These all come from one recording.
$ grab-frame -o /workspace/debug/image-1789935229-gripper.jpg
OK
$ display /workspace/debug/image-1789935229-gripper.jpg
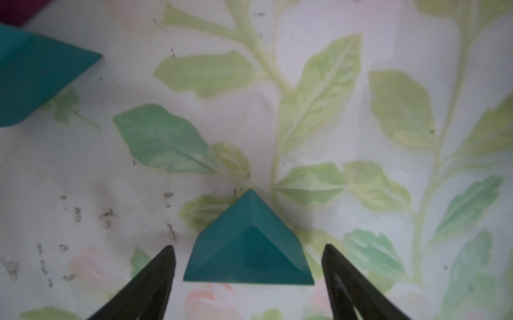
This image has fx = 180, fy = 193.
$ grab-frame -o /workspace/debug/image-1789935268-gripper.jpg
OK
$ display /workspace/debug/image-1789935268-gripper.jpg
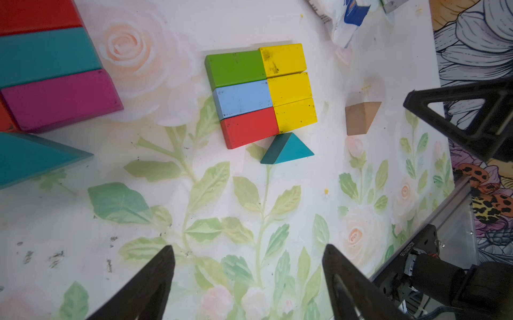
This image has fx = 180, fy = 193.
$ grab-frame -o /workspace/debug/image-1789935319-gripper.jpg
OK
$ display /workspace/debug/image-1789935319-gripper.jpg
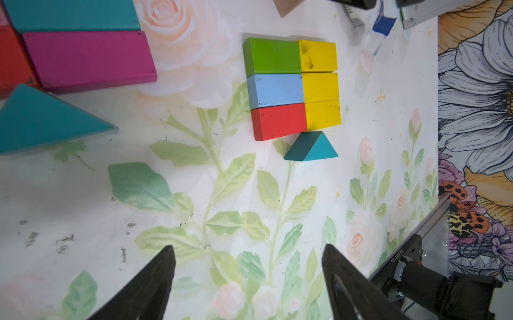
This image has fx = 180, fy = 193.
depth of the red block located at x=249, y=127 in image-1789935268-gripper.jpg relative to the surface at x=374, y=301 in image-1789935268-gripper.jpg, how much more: 13.1 cm, approximately.
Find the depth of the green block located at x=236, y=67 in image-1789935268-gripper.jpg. 18.7 cm from the camera.
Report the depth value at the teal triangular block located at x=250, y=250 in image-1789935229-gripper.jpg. I'd estimate 7.2 cm.
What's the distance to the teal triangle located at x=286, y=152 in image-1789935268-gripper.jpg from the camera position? Roughly 19.5 cm from the viewpoint.
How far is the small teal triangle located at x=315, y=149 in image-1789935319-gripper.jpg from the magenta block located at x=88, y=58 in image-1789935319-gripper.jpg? Roughly 19.4 cm in a straight line.
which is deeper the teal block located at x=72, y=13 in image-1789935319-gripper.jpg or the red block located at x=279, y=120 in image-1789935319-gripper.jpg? The red block is further.
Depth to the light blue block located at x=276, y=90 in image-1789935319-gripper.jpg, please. I'd estimate 18.0 cm.
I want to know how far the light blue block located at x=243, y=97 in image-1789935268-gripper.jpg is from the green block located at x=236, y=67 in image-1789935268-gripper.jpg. I'd say 2.9 cm.
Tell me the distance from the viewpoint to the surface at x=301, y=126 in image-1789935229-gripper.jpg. Somewhere near 9.1 cm.
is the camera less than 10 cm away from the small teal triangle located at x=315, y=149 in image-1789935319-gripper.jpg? No.
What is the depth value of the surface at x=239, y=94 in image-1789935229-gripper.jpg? Somewhere near 8.8 cm.
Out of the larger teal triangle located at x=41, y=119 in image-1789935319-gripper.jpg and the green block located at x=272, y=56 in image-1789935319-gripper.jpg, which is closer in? Pretty sure it's the larger teal triangle.
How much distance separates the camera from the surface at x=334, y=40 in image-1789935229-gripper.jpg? I'd say 8.3 cm.
